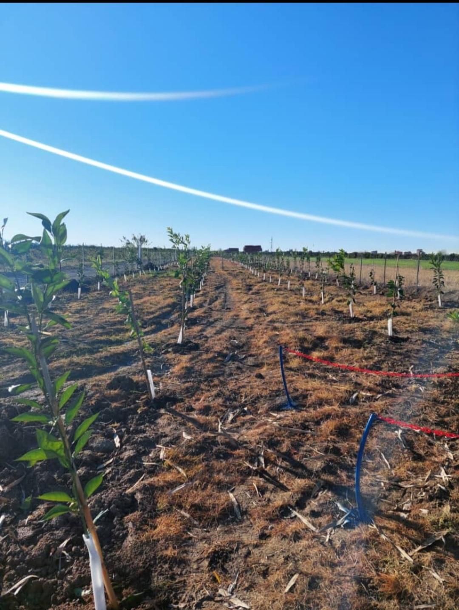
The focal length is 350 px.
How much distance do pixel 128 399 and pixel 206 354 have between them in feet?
9.99

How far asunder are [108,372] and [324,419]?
4.85 m

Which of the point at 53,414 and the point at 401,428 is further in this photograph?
the point at 401,428

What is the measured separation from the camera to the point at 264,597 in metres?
2.42

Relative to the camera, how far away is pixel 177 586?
2.57m

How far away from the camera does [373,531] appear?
3002mm

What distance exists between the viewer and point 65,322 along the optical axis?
6.81 ft

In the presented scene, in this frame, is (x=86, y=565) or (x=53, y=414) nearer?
(x=53, y=414)

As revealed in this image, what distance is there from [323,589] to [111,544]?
1729 mm

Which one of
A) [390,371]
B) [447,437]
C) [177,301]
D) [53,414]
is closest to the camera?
[53,414]

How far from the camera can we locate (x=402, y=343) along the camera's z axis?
9.40m

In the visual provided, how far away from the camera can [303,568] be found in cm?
265

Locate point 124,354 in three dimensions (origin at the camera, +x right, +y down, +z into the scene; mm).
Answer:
(-2724, 1288, 9141)

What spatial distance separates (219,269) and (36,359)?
4944 centimetres

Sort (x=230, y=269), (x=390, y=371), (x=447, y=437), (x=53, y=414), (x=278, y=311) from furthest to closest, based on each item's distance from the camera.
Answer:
1. (x=230, y=269)
2. (x=278, y=311)
3. (x=390, y=371)
4. (x=447, y=437)
5. (x=53, y=414)

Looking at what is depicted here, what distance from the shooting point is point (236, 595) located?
8.10ft

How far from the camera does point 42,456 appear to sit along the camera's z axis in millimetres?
1982

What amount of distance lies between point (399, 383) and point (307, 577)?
15.7 ft

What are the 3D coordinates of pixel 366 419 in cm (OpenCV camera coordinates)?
(201, 168, 516)

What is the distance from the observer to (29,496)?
3.65m

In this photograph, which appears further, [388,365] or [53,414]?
[388,365]

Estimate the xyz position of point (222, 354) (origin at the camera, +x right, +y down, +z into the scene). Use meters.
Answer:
(-0.18, 1.24, 8.87)

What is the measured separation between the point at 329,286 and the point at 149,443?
21.5 meters
